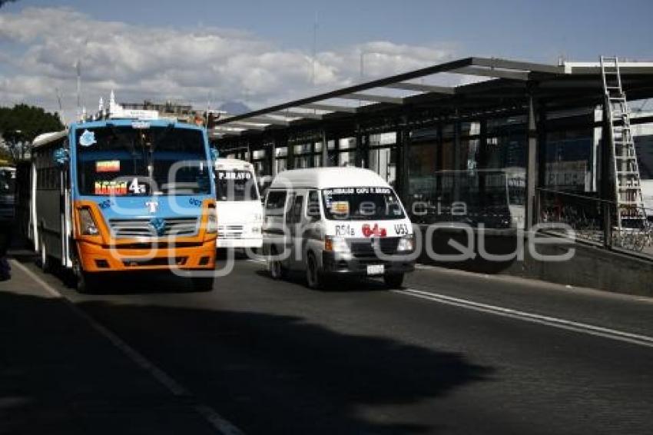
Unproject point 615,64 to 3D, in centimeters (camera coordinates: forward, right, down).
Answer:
(1705, 558, -296)

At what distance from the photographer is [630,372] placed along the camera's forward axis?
27.4 feet

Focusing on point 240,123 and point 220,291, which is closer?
point 220,291

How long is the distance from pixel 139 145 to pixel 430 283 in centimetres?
636

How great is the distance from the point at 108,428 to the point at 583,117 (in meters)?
15.8

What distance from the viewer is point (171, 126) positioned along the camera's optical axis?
15492 mm

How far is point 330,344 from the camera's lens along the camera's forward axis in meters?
9.89

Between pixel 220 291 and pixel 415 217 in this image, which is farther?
pixel 415 217

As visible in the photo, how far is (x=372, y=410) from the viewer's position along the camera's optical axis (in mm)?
6789

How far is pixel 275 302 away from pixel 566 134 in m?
9.17

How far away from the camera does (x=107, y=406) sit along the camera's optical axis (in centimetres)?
693

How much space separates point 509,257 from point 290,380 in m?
12.0

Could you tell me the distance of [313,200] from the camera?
54.1 ft

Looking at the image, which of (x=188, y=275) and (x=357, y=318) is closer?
(x=357, y=318)

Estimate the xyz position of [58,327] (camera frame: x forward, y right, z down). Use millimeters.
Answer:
(11305, -3424, 1400)

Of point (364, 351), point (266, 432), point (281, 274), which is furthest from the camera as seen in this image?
point (281, 274)

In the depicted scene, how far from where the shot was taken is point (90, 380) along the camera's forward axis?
26.0 feet

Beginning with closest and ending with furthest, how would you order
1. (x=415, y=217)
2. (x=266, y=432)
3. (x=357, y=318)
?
(x=266, y=432), (x=357, y=318), (x=415, y=217)

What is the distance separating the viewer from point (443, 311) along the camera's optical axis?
12961 mm

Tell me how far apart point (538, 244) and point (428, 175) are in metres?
6.01

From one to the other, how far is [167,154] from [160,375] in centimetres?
763

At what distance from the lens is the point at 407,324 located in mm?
11547

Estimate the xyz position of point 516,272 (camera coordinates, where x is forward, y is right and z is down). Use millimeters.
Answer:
(18953, 4077, 1178)
